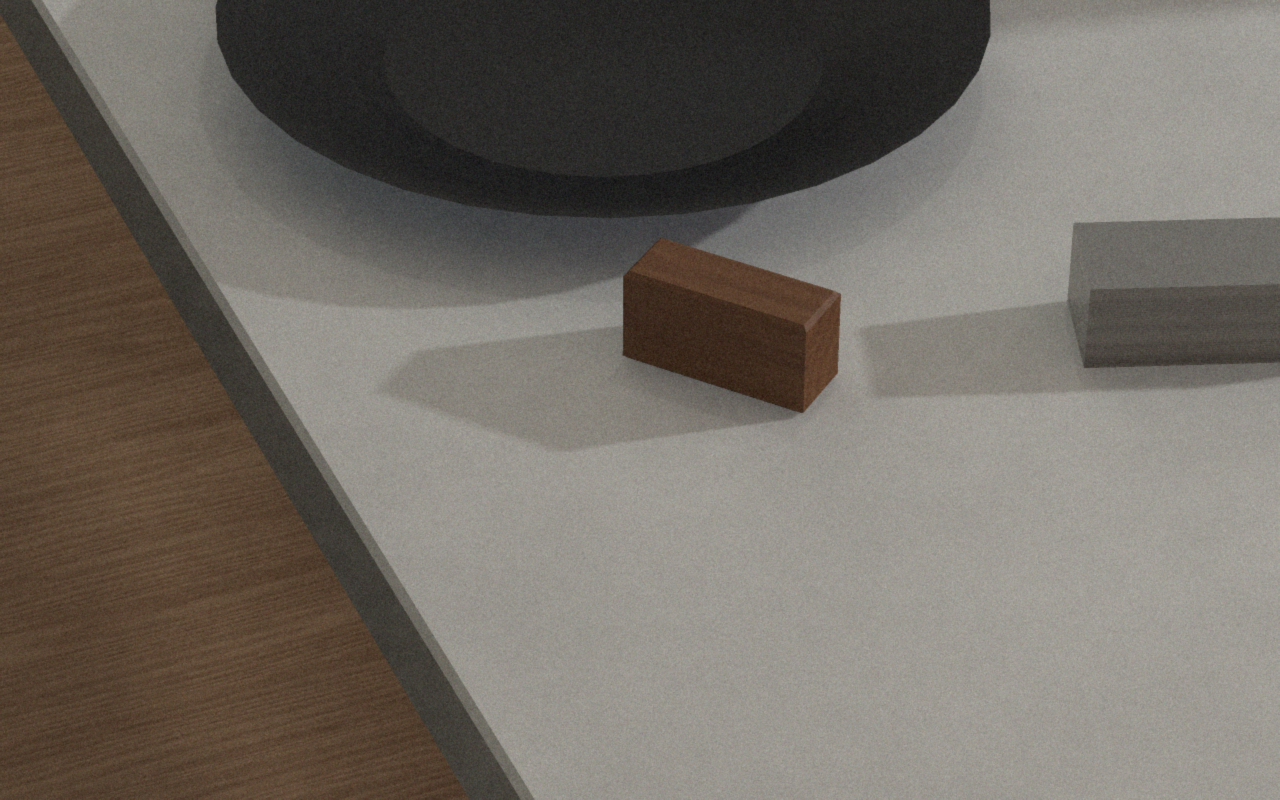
Camera distance of the block near (731,324)?

101.6 centimeters

At what distance from the camera does the point at (1049,33) appear?

116.9 centimeters

Can you estimate how far the point at (590,170) is from the block near (731,324)?

10.3 centimeters

camera to the point at (647,448) distance pls

101.0 centimeters

